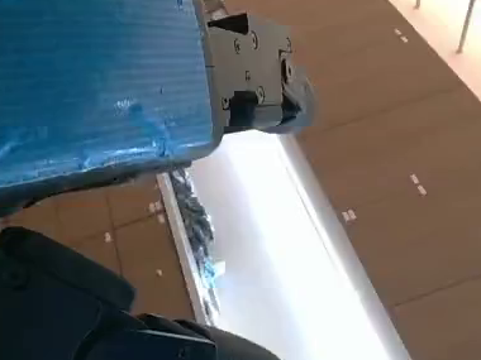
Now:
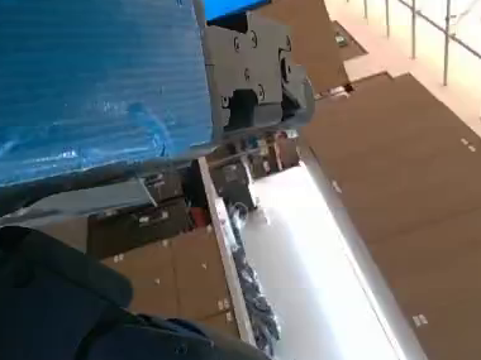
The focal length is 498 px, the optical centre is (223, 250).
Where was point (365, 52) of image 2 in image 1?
out of view
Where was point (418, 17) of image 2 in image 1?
out of view
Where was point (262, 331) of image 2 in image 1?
[195, 232]
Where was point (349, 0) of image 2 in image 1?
out of view
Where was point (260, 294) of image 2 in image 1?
[192, 195]
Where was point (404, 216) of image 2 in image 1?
[336, 111]
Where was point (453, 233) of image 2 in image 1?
[383, 128]
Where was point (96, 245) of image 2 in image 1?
hidden
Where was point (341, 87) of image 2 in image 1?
out of view
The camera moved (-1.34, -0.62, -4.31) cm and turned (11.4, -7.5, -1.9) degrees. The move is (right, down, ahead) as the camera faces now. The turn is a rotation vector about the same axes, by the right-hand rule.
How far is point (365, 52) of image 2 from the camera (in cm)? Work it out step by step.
In image 1: out of view, so can't triangulate
Estimated depth ≈ 418.7 cm
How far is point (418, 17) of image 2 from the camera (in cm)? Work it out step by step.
In image 1: out of view, so can't triangulate
Estimated depth ≈ 395.6 cm
